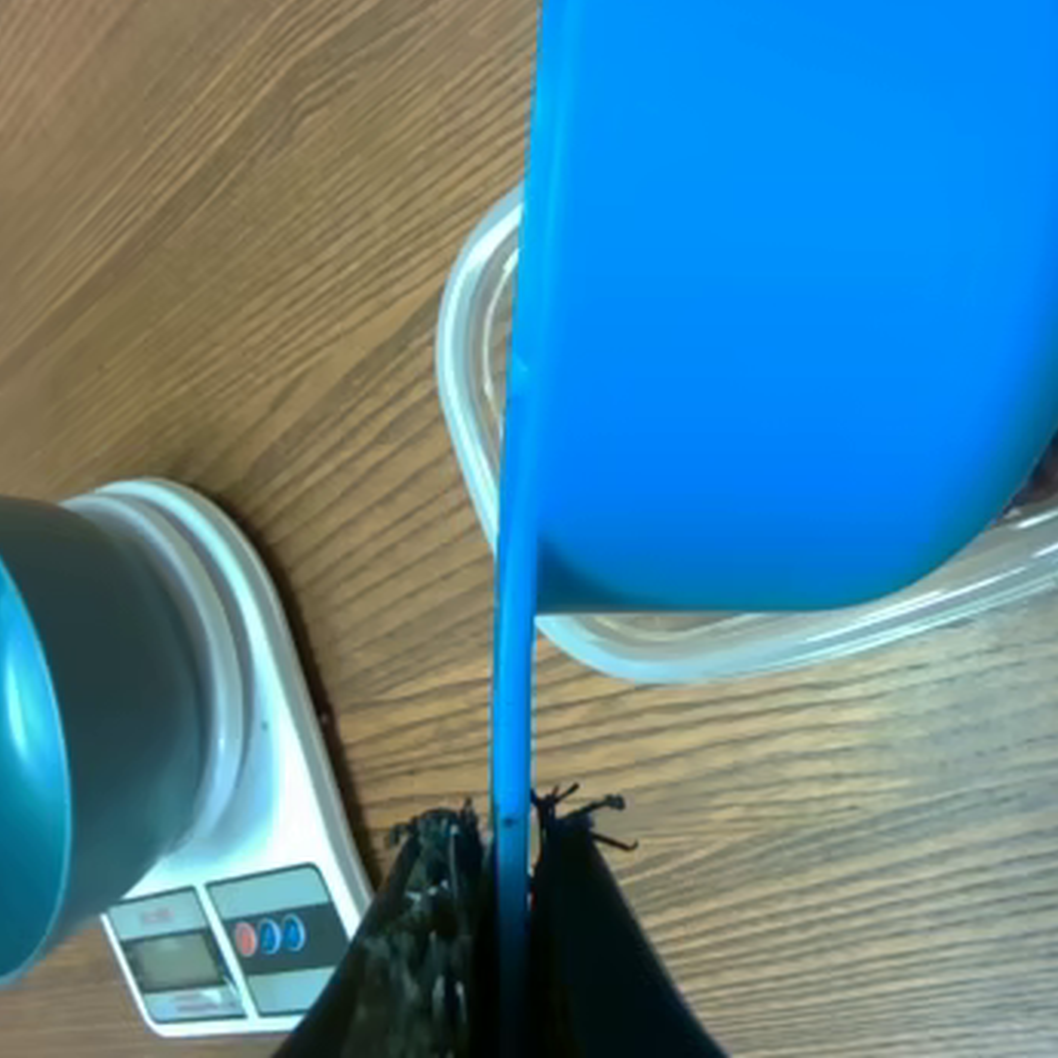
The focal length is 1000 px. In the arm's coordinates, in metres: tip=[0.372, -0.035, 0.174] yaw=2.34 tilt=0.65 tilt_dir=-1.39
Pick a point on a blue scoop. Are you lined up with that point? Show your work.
Blue scoop: at (832, 124)
Spot straight below the gripper: (852, 641)
Offset right in the picture ≈ 0.027 m, ignoring height (the point only appears left of the landing spot because of the viewpoint)
Offset up in the picture ≈ 0.065 m
Picture right, in the arm's axes = (cos(yaw), sin(yaw)) = (cos(2.34), sin(2.34)) = (-0.696, 0.718)
Picture up, in the arm's axes = (-sin(yaw), cos(yaw)) = (-0.718, -0.696)
Move = offset right × picture right + offset up × picture up = 0.027 × (-0.696, 0.718) + 0.065 × (-0.718, -0.696) = (-0.065, -0.026) m
Target = tip + move = (0.372, -0.035) + (-0.065, -0.026) = (0.307, -0.061) m
Distance to move = √((-0.065)² + (-0.026)²) = 0.070 m
Lined up (within 0.02 m)? 0.070 ≥ 0.02, so no
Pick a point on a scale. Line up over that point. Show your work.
Scale: at (234, 924)
Spot straight below the gripper: (852, 641)
Offset right in the picture ≈ -0.242 m
Offset up in the picture ≈ -0.150 m
Picture right, in the arm's axes = (cos(yaw), sin(yaw)) = (cos(2.34), sin(2.34)) = (-0.696, 0.718)
Picture up, in the arm's axes = (-sin(yaw), cos(yaw)) = (-0.718, -0.696)
Move = offset right × picture right + offset up × picture up = -0.242 × (-0.696, 0.718) + (-0.150) × (-0.718, -0.696) = (0.276, -0.069) m
Target = tip + move = (0.372, -0.035) + (0.276, -0.069) = (0.648, -0.104) m
Distance to move = √(0.276² + (-0.069)²) = 0.284 m
Lined up before moving (within 0.02 m)? 0.284 ≥ 0.02, so no
